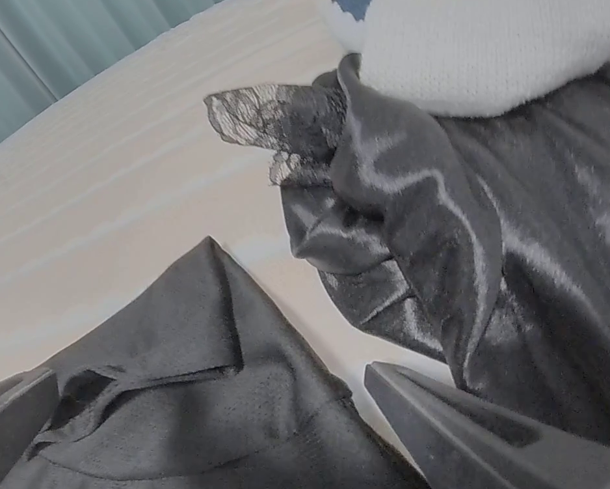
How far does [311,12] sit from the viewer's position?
1.298ft

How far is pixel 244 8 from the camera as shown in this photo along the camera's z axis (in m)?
0.597

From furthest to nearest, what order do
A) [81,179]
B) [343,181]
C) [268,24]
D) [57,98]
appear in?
[57,98] > [268,24] > [81,179] > [343,181]

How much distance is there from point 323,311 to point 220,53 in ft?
1.428

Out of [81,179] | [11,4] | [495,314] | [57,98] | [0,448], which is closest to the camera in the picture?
[0,448]

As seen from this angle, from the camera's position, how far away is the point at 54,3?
0.840 metres

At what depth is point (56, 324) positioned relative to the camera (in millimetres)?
171

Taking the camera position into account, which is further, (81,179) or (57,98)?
(57,98)

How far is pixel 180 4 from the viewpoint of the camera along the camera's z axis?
1.016 metres

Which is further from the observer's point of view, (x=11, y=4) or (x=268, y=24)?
(x=11, y=4)

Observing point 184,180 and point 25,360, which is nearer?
point 25,360

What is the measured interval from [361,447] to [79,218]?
282 millimetres

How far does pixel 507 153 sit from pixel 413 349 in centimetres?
6.6

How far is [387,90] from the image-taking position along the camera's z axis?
0.357 feet

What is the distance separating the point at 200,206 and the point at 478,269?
0.530 ft

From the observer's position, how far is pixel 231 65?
0.369 meters

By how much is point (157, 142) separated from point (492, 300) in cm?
30.4

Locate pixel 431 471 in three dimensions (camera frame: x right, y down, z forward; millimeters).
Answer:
(31, 51, 72)

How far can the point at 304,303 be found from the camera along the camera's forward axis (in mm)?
135

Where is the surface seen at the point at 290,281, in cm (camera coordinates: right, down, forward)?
(-0.6, 1.6, 14.4)

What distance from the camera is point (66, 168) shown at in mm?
367

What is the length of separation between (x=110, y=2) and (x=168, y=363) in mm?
1404

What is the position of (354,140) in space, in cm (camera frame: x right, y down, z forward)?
(1.6, -3.1, 10.2)
